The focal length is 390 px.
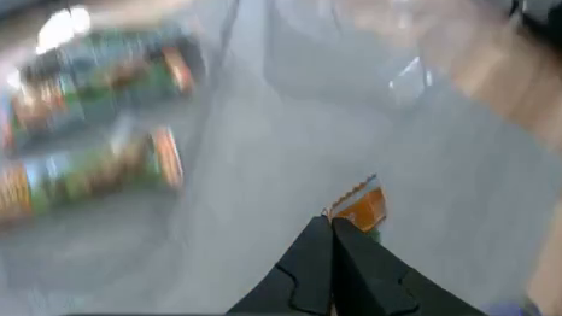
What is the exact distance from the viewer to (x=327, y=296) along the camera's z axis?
6.5 cm

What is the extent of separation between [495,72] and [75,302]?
1.349ft

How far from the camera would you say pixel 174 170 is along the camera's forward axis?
278 millimetres

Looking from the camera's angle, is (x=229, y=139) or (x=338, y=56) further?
(x=338, y=56)

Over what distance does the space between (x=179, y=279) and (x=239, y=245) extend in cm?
4.2

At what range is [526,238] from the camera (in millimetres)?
285

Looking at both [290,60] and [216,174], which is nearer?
[216,174]

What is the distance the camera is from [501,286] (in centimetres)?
26.1

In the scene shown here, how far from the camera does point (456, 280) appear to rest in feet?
0.851

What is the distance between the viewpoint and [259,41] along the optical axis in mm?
368

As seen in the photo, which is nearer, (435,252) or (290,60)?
(435,252)

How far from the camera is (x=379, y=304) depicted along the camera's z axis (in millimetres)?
63

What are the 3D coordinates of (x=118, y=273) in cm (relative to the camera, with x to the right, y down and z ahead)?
(-9.7, 6.9, 23.7)

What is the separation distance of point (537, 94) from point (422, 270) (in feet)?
0.806

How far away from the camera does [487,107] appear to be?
1.180 feet

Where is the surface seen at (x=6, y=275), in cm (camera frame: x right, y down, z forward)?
(-15.8, 6.8, 22.9)

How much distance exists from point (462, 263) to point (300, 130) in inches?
6.11

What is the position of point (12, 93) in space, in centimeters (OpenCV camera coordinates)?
(-20.0, -4.8, 30.0)

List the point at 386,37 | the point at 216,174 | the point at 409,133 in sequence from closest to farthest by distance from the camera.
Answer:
1. the point at 216,174
2. the point at 409,133
3. the point at 386,37

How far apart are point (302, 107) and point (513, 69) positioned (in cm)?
24.1

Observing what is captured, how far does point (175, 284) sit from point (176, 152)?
9.5cm

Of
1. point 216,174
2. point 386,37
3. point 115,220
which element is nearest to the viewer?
point 115,220

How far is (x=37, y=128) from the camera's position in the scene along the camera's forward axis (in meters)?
0.284
